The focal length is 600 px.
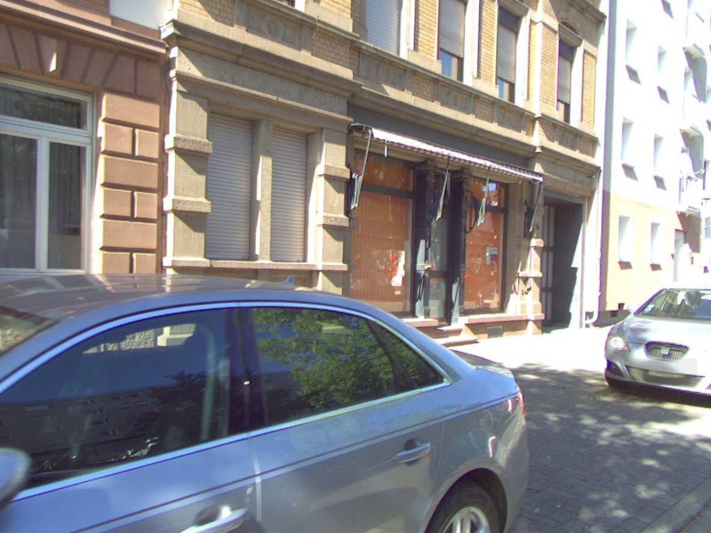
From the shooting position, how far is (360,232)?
11320 millimetres

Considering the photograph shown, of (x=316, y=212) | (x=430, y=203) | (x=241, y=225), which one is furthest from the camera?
(x=430, y=203)

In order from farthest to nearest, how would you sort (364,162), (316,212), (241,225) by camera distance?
(364,162)
(316,212)
(241,225)

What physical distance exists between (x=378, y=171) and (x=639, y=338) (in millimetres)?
5469

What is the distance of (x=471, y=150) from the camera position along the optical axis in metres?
12.5

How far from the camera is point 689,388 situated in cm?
791

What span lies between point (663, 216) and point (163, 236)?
19.0 m

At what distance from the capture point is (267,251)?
889 cm

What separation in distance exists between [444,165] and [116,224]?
303 inches

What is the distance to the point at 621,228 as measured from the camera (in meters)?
18.9

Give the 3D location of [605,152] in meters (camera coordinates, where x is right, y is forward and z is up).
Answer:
(6.75, 17.83, 3.04)

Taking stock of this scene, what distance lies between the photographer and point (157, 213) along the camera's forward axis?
7.46 meters

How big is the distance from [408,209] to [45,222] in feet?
23.8

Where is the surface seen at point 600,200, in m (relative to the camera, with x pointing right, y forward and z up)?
(6.61, 17.73, 1.73)

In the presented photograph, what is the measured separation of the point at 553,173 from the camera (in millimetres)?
15528

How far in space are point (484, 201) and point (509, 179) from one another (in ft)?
7.04

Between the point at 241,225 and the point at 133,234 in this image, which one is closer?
the point at 133,234

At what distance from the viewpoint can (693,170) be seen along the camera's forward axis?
2342cm

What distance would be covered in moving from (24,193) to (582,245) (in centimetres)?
1487

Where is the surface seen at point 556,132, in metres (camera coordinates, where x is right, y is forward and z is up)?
(4.83, 15.69, 3.17)

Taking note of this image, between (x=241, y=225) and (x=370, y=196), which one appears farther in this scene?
(x=370, y=196)

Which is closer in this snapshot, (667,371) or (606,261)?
(667,371)

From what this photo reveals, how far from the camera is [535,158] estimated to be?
50.6 ft
